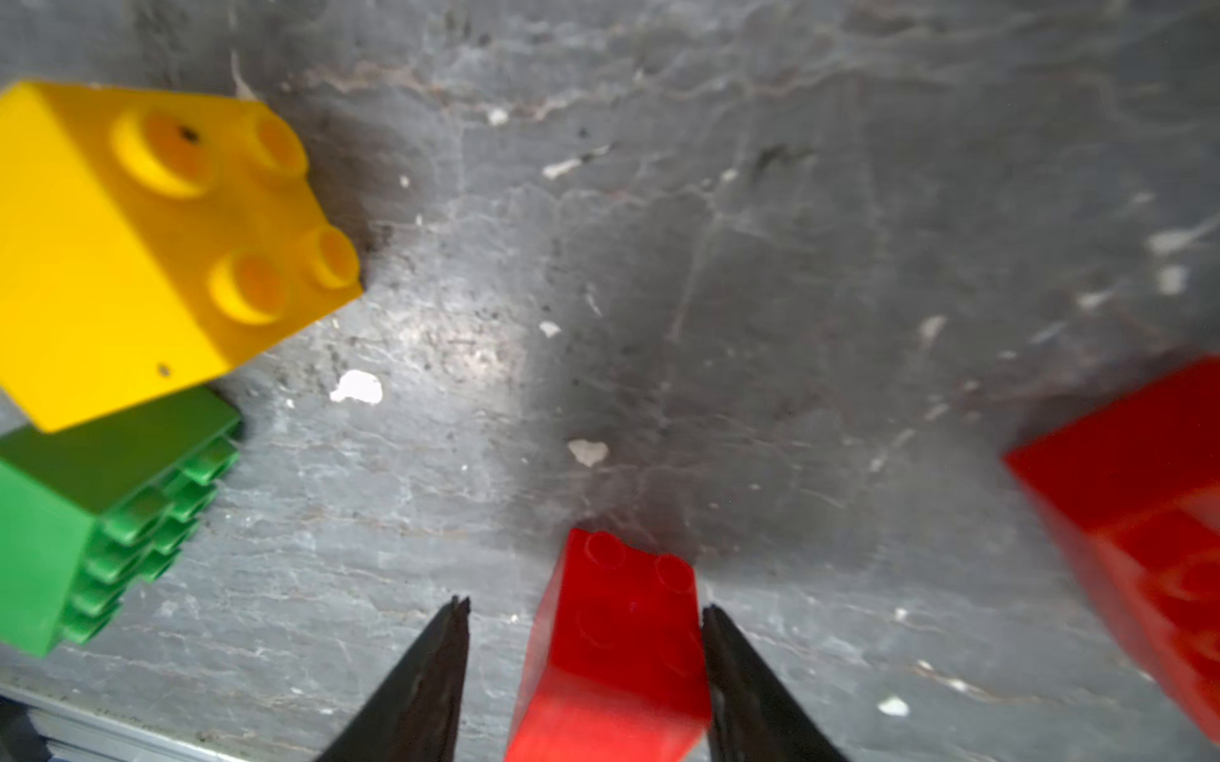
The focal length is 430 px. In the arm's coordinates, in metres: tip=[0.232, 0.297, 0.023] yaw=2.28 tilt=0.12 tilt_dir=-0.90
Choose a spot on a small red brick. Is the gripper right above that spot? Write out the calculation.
Small red brick: at (613, 633)
Spot straight below the gripper: (590, 626)
Gap right in the image ~ 0.005 m
Gap up in the image ~ 0.007 m
Image right, in the arm's axes = (cos(yaw), sin(yaw)) = (cos(2.28), sin(2.28)) = (-0.651, 0.759)
Image up, in the arm's axes = (-sin(yaw), cos(yaw)) = (-0.759, -0.651)
Move = gap right * image right + gap up * image up = 0.005 * (-0.651, 0.759) + 0.007 * (-0.759, -0.651) = (-0.009, -0.001) m
New position = tip + move = (0.232, 0.297) + (-0.009, -0.001) = (0.223, 0.296) m
Distance to move = sqrt((-0.009)**2 + (-0.001)**2) = 0.009 m
Lined up (within 0.02 m)? 0.009 < 0.02, so yes
